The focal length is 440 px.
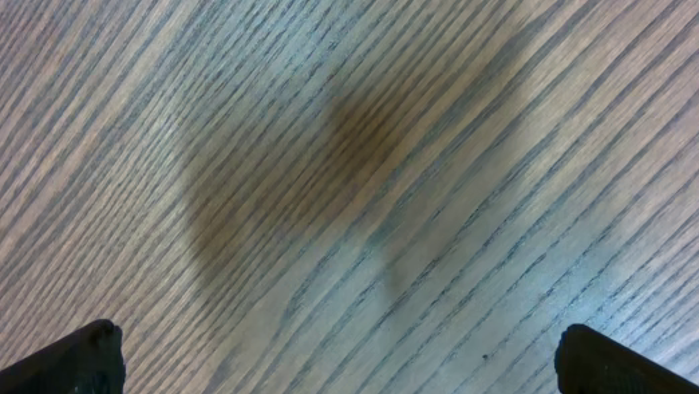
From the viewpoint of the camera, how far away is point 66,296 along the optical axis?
16.8 cm

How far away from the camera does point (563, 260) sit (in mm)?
156

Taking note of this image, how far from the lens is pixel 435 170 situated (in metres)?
0.15

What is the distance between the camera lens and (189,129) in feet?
0.49

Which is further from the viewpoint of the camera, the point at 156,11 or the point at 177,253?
the point at 177,253

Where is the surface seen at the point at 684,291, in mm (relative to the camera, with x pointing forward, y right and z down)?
(157, 122, 34)

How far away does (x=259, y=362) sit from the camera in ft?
0.56

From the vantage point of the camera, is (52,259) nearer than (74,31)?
No

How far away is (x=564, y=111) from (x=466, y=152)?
0.113ft

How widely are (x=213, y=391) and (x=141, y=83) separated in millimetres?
122

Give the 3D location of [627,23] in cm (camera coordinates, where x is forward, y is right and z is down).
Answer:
(13.6, 8.9, -5.5)

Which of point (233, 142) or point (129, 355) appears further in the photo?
point (129, 355)

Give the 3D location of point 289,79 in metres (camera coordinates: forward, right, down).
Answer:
(0.145, -0.020, -0.039)

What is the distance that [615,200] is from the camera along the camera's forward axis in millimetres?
150

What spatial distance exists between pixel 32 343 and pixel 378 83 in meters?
0.17

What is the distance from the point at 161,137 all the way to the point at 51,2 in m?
0.06

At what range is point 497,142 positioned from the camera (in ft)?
0.48

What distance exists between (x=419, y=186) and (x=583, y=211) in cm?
5.8

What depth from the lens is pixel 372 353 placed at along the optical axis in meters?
0.17

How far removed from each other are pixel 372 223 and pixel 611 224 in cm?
8.4

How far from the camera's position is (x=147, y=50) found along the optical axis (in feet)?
0.47
